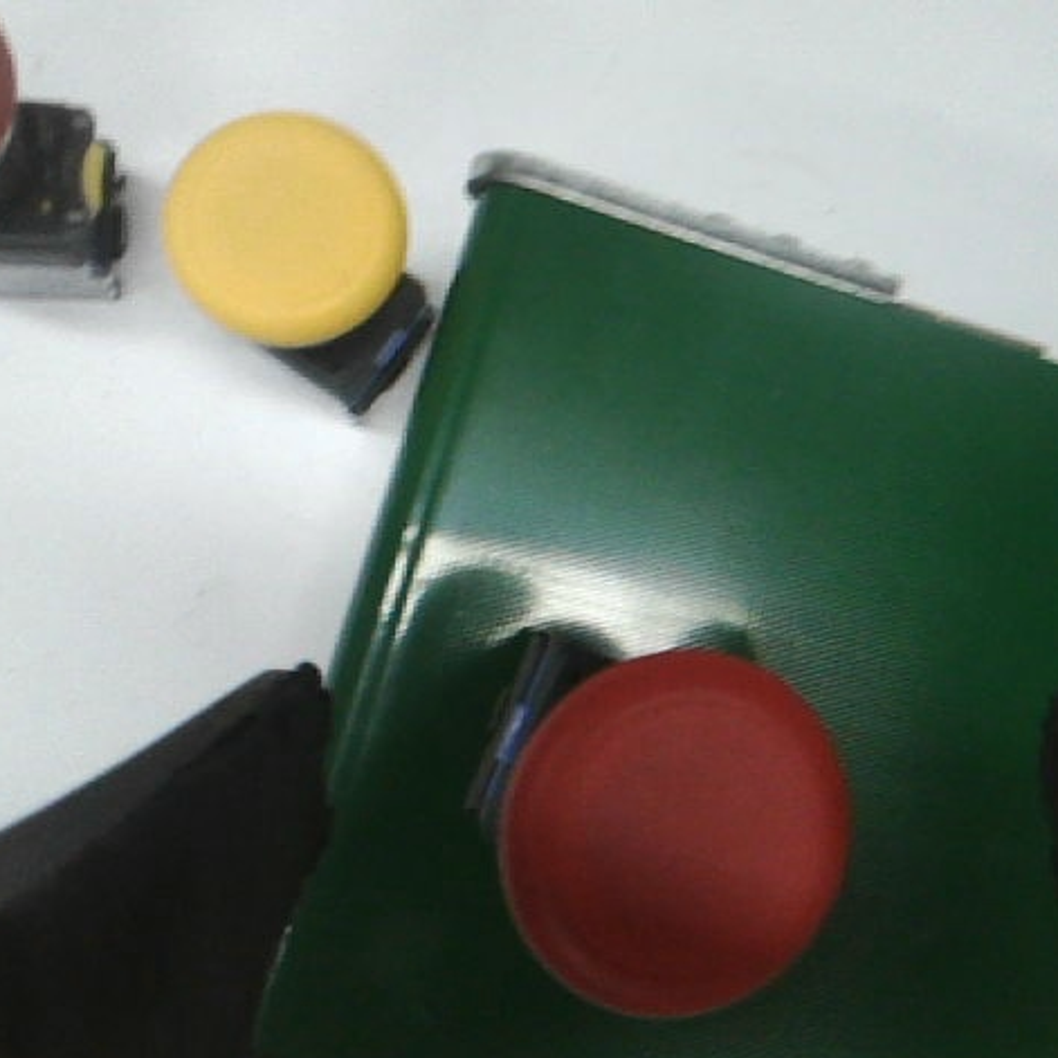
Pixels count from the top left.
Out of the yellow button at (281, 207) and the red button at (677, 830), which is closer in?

The red button.

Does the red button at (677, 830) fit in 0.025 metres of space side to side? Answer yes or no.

No.

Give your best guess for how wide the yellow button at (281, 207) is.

0.038 metres.

